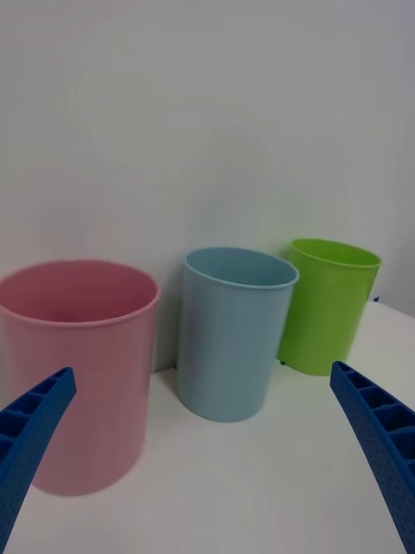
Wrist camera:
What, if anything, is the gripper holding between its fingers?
The gripper is not holding anything.
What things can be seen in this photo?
Three bins in pink, light blue and green stand on a white surface, with two blue gripper fingers at the edges.
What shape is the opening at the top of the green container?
The opening is round.
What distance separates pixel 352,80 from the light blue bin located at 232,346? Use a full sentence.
The distance from pixel 352,80 to the light blue bin located at 232,346 is 52.6 centimeters.
